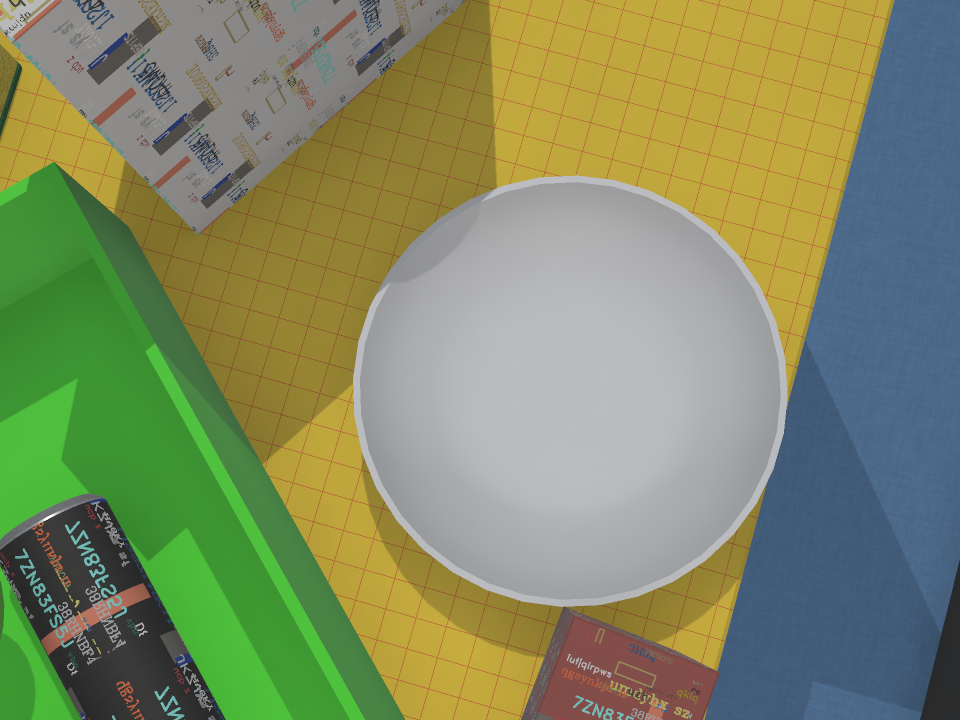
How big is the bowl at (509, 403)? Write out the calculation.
True size ≈ 18.8 cm
Opposite edges: (359, 437), (781, 344)
Size in the image = √((781 - 359)² + (437 - 344)²) = 432 px
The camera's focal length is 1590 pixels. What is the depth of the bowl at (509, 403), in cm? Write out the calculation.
Distance = focal length · true size / size in the image = 1590 · 18.8 / 432 = 69.2 cm
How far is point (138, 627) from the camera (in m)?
0.678
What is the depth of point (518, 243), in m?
0.728
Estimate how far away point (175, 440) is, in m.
0.736
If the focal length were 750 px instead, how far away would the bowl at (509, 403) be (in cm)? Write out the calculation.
Distance = focal length · true size / size in the image = 750 · 18.8 / 432 = 32.6 cm
